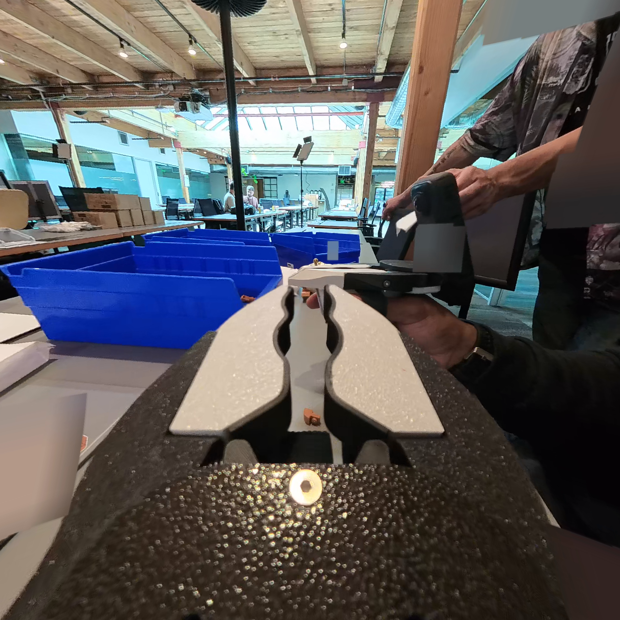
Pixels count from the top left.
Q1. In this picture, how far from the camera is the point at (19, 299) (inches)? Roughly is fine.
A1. 19

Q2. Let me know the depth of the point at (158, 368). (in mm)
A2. 294

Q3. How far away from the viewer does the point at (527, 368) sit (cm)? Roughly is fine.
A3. 24

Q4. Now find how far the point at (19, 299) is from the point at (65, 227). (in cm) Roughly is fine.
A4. 197

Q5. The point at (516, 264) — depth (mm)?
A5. 709

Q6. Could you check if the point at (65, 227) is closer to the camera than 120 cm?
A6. no

